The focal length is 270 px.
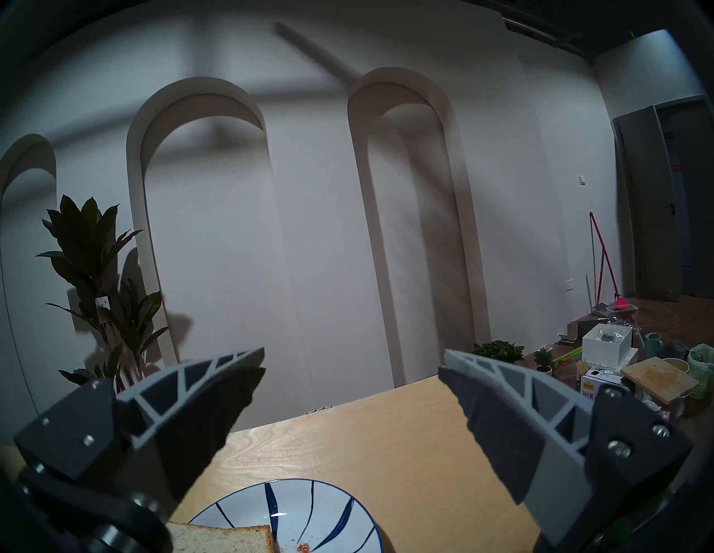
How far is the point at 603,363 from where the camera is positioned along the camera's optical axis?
1.201m

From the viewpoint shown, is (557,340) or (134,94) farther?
(557,340)

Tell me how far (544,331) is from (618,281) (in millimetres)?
1679

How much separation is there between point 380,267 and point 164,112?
173.3cm

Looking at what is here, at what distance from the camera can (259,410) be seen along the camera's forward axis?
5.602 feet

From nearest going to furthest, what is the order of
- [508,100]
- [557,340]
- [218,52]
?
1. [218,52]
2. [508,100]
3. [557,340]

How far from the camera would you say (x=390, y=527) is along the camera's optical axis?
23.9cm

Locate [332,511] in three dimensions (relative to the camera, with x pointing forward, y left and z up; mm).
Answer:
(248, 22, -243)

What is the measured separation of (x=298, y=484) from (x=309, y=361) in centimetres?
134.9

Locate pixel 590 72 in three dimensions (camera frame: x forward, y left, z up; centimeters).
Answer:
(254.2, -301.6, 259.4)

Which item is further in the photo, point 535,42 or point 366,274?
point 535,42

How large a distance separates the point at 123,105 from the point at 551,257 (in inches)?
122.98

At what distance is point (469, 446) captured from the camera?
1.088ft

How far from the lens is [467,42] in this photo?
1800 mm

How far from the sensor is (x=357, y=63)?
1.592m

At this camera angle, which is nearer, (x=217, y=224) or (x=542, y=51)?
(x=217, y=224)

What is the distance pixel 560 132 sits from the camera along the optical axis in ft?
7.662

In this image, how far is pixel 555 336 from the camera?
6.769ft

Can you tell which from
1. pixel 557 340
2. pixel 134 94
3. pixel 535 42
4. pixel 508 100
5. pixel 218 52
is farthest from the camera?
pixel 535 42

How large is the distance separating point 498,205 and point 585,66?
2915 millimetres

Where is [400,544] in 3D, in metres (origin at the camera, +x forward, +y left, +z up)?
(0.216, -0.045, -0.257)

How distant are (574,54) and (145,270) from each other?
15.905 feet

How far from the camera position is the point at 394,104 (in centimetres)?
186.7
